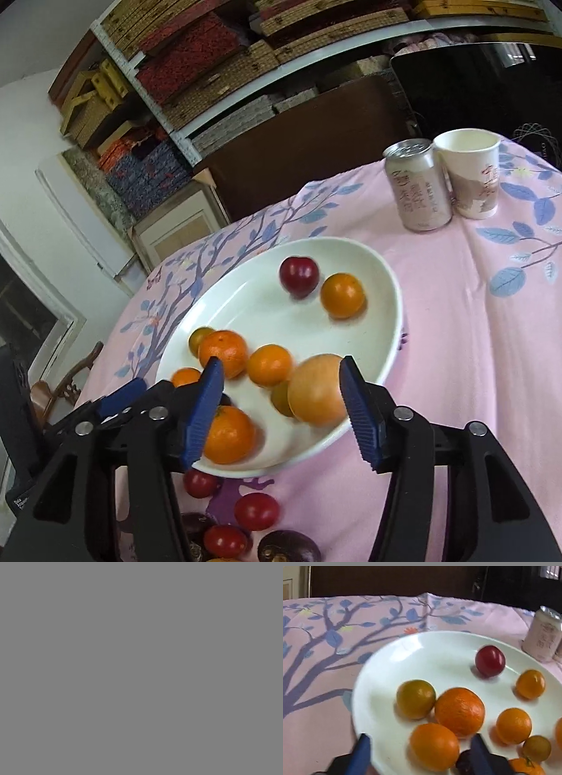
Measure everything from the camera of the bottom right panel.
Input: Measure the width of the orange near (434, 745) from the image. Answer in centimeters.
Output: 3.9 cm
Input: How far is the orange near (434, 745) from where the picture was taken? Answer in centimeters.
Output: 14.2 cm
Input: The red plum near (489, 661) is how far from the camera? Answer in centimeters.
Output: 24.1 cm
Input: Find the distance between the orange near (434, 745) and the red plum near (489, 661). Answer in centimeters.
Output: 14.4 cm
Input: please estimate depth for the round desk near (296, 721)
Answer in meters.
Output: 0.180 m
